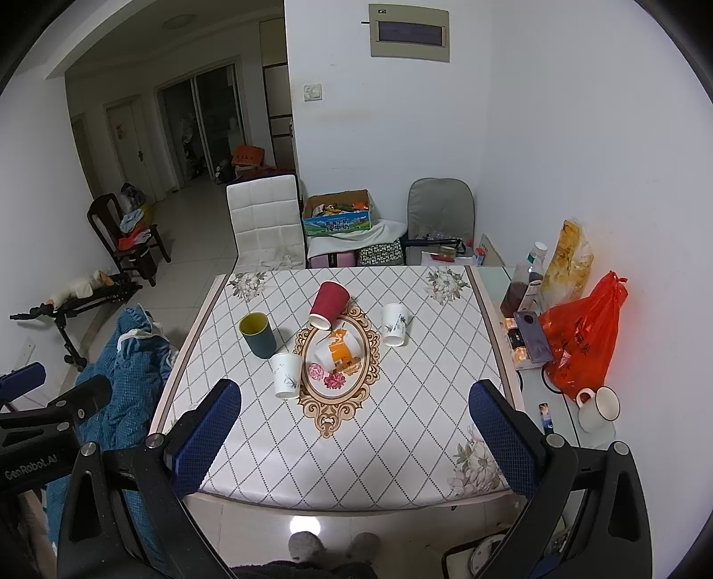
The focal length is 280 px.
Query: Estimate how far from the lens the dark green cup located at x=256, y=330 is. Report lengths in millimetres.
Result: 636 mm
Query: Set the gripper width for the red paper cup located at x=333, y=296: how wide is it, in millimetres?
Result: 74 mm
Query: Report the depth value at the blue blanket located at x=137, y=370. Report lengths in millimetres.
Result: 841 mm
Query: So how far away from us is the white cup located at x=285, y=364 in this picture, in millimetres?
Result: 572 mm
Query: How far do you reckon the red paper cup located at x=333, y=296 is from the dark green cup located at x=256, y=330, in millimetres?
Result: 214 mm
